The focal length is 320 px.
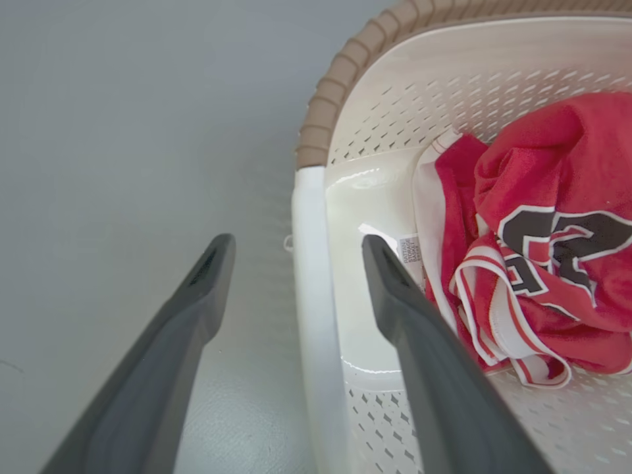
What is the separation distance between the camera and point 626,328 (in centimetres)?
18.2

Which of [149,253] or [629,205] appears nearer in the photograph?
[629,205]

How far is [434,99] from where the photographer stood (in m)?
0.175

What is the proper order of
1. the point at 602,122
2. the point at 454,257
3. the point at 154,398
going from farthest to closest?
the point at 454,257
the point at 602,122
the point at 154,398

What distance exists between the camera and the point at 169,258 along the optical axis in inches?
9.00

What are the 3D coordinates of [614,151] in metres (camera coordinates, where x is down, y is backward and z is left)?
(-0.039, -0.150, -0.136)

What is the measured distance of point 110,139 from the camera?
0.715 ft

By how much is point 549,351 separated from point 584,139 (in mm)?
124

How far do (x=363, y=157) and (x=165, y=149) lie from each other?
0.143m

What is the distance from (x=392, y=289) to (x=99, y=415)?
0.064 m

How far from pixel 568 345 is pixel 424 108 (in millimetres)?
163

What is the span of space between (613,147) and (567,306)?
8.3cm

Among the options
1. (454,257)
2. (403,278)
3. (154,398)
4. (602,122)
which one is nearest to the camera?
(154,398)

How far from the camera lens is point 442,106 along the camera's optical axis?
181 millimetres

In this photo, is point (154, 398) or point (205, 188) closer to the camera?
point (154, 398)

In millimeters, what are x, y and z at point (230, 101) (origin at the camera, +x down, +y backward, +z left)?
(-100, -227, 62)

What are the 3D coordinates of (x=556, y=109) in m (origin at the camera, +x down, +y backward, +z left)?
(-0.063, -0.162, -0.118)

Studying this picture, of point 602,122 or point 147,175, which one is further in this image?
point 147,175

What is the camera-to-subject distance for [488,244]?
197 millimetres

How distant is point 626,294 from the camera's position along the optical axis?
0.181m

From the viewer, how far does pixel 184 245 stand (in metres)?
0.230

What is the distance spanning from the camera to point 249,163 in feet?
0.766

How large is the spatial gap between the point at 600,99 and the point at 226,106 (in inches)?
8.44
